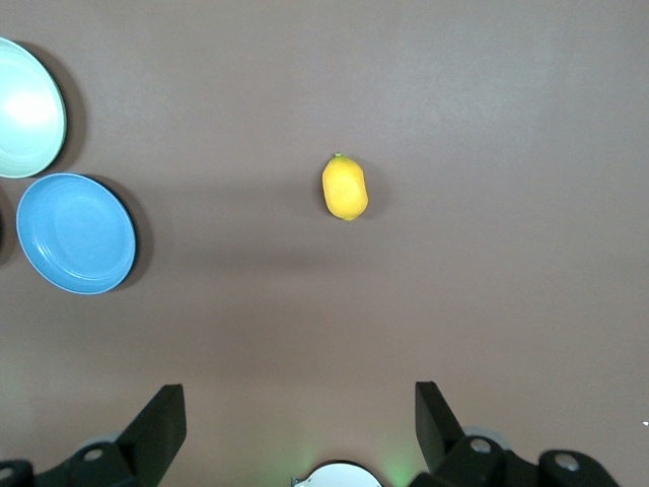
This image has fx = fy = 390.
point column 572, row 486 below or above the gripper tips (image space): below
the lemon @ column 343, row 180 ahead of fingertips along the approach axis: 357 millimetres
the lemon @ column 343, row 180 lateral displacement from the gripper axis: 35 millimetres to the right
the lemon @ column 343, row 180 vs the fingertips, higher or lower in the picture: higher
